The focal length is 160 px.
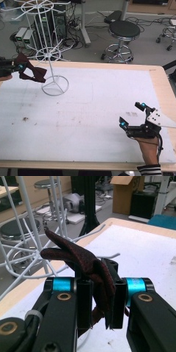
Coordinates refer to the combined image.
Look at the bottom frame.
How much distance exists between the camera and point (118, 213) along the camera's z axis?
244.3 cm

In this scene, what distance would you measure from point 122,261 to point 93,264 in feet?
1.457

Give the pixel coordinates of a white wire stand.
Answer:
(30, 249)

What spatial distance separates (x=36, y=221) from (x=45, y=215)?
40.55 inches

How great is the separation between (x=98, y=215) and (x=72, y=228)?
51.0 cm

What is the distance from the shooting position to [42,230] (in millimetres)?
2111

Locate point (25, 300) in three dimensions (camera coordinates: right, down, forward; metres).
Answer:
(-0.164, 0.097, 0.408)

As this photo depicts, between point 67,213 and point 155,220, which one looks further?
point 67,213

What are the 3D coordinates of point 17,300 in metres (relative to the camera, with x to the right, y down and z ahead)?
(-0.189, 0.099, 0.415)

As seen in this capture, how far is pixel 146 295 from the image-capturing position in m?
0.075

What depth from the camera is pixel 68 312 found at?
2.43 inches

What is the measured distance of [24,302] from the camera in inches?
15.91

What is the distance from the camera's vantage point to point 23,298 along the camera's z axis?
1.357ft

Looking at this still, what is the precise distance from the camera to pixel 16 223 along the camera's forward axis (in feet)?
4.043

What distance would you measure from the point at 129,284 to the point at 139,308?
2.0 cm

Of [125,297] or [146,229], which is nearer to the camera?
[125,297]

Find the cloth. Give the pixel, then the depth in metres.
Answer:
(85, 264), 0.091 metres

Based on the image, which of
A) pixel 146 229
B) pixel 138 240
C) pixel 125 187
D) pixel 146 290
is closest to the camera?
pixel 146 290

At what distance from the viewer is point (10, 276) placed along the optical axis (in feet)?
4.736
